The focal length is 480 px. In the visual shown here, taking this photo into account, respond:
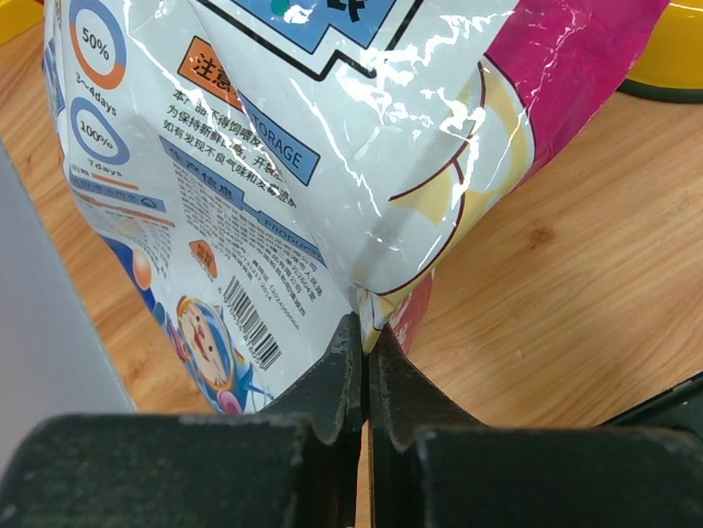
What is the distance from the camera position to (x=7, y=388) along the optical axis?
0.378 metres

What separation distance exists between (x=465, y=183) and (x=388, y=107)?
0.077ft

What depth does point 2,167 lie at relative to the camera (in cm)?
48.7

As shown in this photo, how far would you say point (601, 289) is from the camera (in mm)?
283

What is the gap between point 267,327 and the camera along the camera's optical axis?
6.97 inches

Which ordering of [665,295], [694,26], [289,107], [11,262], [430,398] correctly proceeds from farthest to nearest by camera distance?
[11,262] > [665,295] > [694,26] > [289,107] > [430,398]

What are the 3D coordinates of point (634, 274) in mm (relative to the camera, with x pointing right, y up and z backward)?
(170, -6, -277)

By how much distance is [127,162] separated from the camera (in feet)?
0.569

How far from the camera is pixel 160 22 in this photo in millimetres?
139

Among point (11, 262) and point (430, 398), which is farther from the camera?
point (11, 262)

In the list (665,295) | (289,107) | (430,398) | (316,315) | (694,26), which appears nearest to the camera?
(430,398)

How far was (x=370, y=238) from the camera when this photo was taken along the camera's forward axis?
10.9 centimetres

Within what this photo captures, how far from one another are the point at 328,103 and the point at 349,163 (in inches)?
0.56

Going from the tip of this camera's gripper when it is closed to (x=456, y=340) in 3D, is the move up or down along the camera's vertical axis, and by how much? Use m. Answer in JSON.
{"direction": "down", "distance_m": 0.032}

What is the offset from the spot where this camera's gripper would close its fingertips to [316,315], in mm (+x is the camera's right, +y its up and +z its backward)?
(-16, 2, -10)

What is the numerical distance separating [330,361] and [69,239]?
41.3 centimetres

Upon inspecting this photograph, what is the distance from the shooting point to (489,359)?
30.7cm

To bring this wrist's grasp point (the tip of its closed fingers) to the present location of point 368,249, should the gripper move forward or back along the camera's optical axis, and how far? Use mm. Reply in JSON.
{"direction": "back", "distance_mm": 39}

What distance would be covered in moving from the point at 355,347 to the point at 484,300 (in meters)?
0.213

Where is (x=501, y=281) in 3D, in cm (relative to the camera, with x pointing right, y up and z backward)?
(9.7, -1.1, -30.4)

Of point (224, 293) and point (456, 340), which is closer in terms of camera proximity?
point (224, 293)

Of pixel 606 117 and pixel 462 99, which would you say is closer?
pixel 462 99

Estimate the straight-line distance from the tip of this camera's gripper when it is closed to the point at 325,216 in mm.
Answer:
48

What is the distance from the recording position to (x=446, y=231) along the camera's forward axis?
10.2cm

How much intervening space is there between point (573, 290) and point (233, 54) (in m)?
0.249

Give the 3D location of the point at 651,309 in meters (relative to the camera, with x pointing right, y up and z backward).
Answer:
(0.179, -0.027, -0.274)

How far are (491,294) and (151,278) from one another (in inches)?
7.97
